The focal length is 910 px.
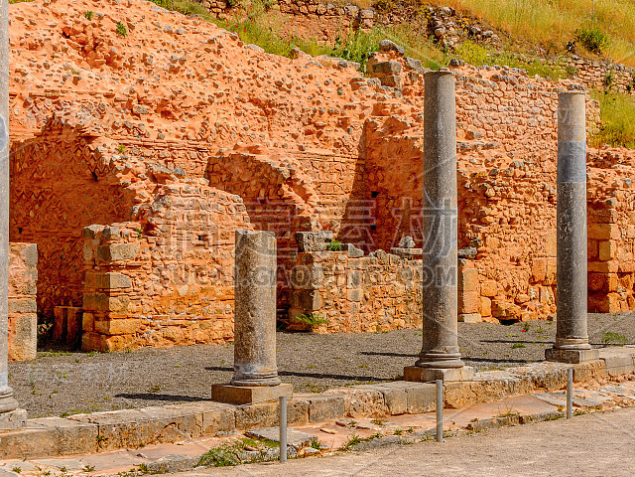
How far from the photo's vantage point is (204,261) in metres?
14.2

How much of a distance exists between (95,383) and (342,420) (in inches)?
119

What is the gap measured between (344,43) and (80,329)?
16.0m

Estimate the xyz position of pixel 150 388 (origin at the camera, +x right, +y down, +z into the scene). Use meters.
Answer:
(-1.85, 1.65, 10.09)

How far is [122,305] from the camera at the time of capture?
13.1 m

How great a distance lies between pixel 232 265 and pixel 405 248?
170 inches

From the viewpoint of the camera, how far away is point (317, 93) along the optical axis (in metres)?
21.5

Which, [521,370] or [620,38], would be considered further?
[620,38]

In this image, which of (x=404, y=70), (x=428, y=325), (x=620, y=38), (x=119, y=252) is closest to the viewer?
(x=428, y=325)

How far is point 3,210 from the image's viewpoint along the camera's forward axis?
7.71 m

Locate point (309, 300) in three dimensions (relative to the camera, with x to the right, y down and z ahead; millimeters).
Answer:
(-143, 1052, 15502)

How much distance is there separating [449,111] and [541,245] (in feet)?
29.8

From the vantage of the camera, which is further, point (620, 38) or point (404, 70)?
point (620, 38)

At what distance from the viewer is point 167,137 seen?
1768cm

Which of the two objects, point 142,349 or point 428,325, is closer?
point 428,325

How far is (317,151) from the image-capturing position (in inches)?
798

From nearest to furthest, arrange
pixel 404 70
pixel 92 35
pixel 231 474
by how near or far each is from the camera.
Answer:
pixel 231 474, pixel 92 35, pixel 404 70

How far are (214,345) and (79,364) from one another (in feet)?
9.05

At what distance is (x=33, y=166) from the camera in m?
16.2

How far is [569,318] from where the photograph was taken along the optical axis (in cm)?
1248

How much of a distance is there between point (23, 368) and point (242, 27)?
15977 mm

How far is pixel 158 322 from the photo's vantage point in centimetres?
1354

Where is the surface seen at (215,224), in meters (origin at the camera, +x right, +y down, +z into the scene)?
(-1.61, -0.23, 14.41)
